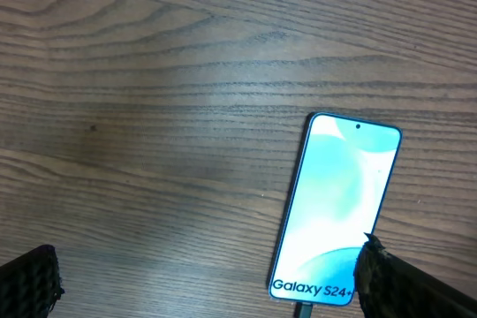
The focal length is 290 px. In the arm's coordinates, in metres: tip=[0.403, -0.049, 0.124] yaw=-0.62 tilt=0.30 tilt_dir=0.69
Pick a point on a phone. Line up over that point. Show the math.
Phone: at (352, 145)
Spot straight below the gripper: (184, 175)
Offset right in the picture ≈ 0.127 m
Offset up in the picture ≈ 0.025 m
Picture right, in the arm's axes = (cos(yaw), sin(yaw)) = (cos(-0.62), sin(-0.62)) = (0.814, -0.581)
Picture up, in the arm's axes = (-sin(yaw), cos(yaw)) = (0.581, 0.814)
Move = offset right × picture right + offset up × picture up = 0.127 × (0.814, -0.581) + 0.025 × (0.581, 0.814) = (0.118, -0.053) m
Goal = tip + move = (0.403, -0.049) + (0.118, -0.053) = (0.521, -0.102) m
Length of the move = √(0.118² + (-0.053)²) = 0.129 m
Lined up already (within 0.02 m)? 0.129 ≥ 0.02, so no
